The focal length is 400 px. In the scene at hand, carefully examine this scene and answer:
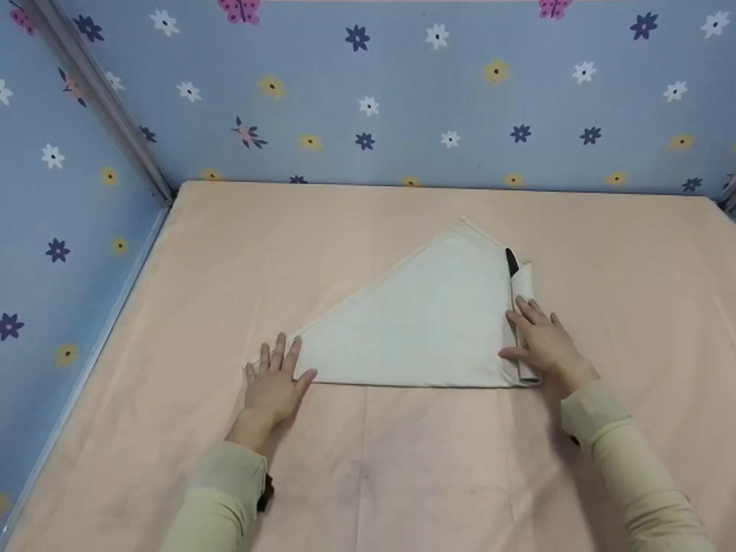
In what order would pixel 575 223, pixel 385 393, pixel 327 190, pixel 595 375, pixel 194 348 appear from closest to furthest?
pixel 595 375
pixel 385 393
pixel 194 348
pixel 575 223
pixel 327 190

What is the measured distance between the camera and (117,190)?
81.5 centimetres

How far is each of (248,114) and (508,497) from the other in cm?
75.7

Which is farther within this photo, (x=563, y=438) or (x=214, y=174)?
(x=214, y=174)

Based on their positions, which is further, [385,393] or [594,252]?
[594,252]

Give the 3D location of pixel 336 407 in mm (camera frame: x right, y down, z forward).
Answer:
(-43, 193, 597)

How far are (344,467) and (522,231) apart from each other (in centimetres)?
52.0

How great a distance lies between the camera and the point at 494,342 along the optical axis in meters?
0.632

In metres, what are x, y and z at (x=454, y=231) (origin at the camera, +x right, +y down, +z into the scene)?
(0.167, -0.086, 0.762)

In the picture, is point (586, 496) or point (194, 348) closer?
point (586, 496)

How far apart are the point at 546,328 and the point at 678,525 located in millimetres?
280

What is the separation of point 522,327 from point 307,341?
13.52 inches

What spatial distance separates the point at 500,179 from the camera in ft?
2.671

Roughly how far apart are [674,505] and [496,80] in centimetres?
63.8

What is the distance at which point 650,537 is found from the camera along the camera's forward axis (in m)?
0.351

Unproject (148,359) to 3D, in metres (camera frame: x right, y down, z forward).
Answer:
(-0.338, 0.130, 0.673)

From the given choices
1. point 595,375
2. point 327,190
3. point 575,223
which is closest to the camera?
point 595,375

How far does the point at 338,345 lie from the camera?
0.659 m

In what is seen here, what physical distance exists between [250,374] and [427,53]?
0.575 metres

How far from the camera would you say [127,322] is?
0.716 meters

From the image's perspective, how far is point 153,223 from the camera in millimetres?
898

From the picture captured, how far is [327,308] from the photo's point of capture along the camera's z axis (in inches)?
27.57

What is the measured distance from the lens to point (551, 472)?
0.516m
